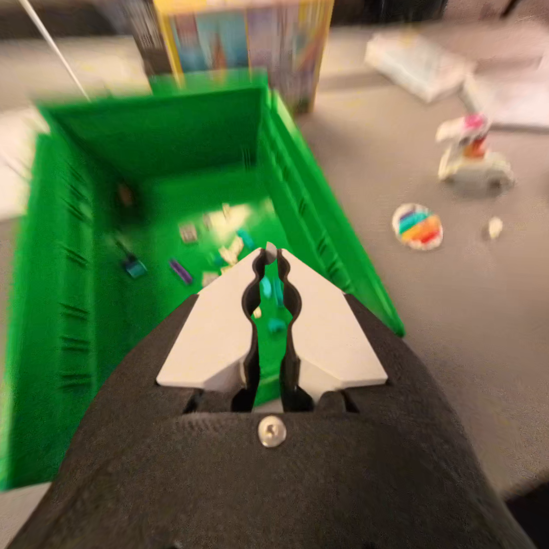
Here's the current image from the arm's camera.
From where the picture was taken, the point at (x=31, y=256) is about 147mm away.
From where the picture was taken, the point at (x=458, y=331) is about 250mm away.
From where the picture was taken, the point at (x=278, y=78) is about 303mm away.
From where the picture was taken, the point at (x=297, y=379) is about 76mm away.
From where the picture was taken, the point at (x=11, y=377) is about 115mm away.
From where the picture was taken, the point at (x=519, y=300) is about 269mm away.
